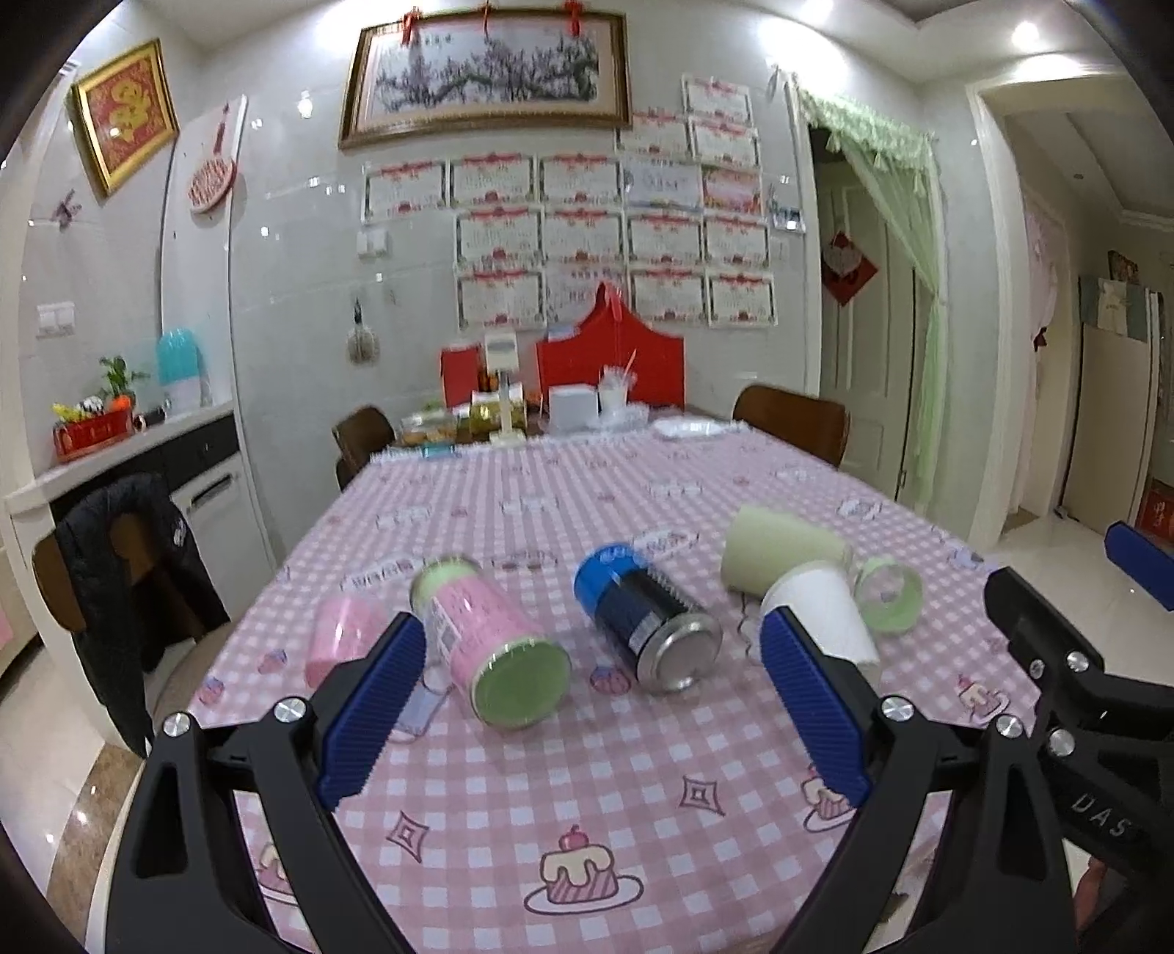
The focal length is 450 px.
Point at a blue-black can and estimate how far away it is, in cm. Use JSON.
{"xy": [658, 627], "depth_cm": 25.7}
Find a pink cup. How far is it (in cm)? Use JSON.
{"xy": [348, 624], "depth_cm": 27.0}
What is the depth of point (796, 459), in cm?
75.8
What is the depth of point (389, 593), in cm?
40.3
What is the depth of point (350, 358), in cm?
124.3
